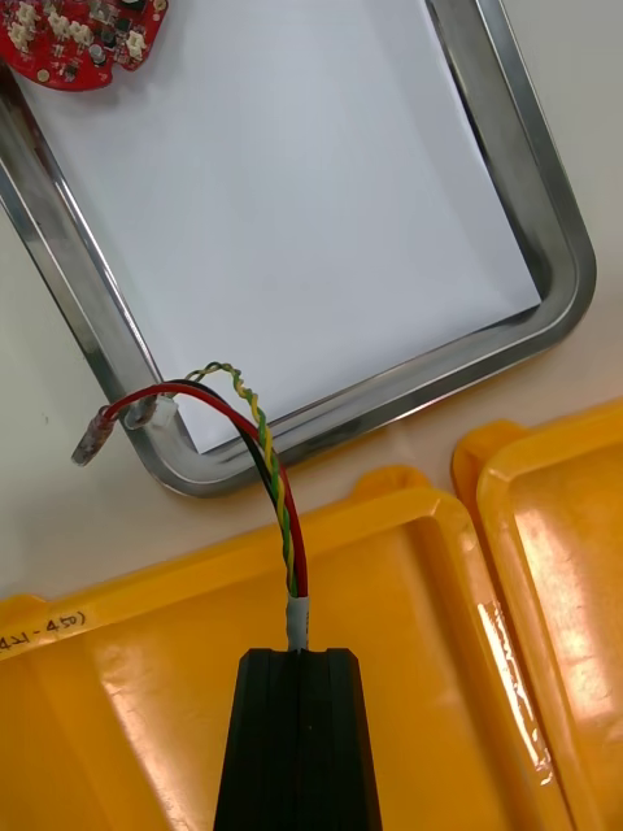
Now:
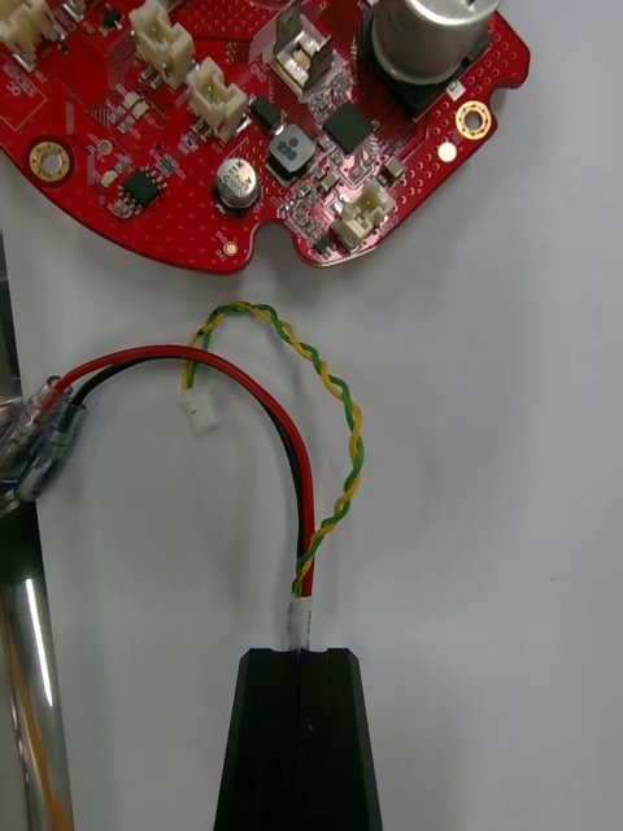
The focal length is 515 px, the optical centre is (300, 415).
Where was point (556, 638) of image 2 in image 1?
[296, 180]
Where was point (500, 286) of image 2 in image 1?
[203, 56]
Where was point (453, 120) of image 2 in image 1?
[153, 7]
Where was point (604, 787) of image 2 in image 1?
[353, 239]
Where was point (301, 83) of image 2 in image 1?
[103, 18]
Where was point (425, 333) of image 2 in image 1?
[186, 85]
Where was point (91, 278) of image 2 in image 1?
[71, 122]
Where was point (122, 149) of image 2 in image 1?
[61, 62]
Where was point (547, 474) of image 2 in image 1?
[255, 116]
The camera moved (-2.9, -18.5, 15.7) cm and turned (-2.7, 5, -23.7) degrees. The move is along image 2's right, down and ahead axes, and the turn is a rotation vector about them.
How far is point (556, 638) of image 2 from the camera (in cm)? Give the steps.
Match in image 1: (296, 180)
Lens distortion: small
Corrected for the turn = (296, 180) rotated by (2.7, -5, 23.7) degrees = (353, 161)
Parallax in y = 161 - 638 = -477 px
Pixels from centre = 161 - 415 = -254 px
Depth = (focal length · move down - pixels from centre · move ahead) / parallax = (515 · (-18.5) - (-254) · 15.7) / (-477) = (-9527.5 - (-3987.8)) / (-477) = -5539.7 / (-477) = 11.6 cm
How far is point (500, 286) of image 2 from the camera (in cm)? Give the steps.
Match in image 1: (203, 56)
Lens distortion: small
Corrected for the turn = (203, 56) rotated by (2.7, -5, 23.7) degrees = (318, -2)
Parallax in y = -2 - 286 = -288 px
Pixels from centre = -2 - 415 = -417 px
Depth = (focal length · move down - pixels from centre · move ahead) / parallax = (515 · (-18.5) - (-417) · 15.7) / (-288) = (-9527.5 - (-6546.9)) / (-288) = -2980.6 / (-288) = 10.3 cm
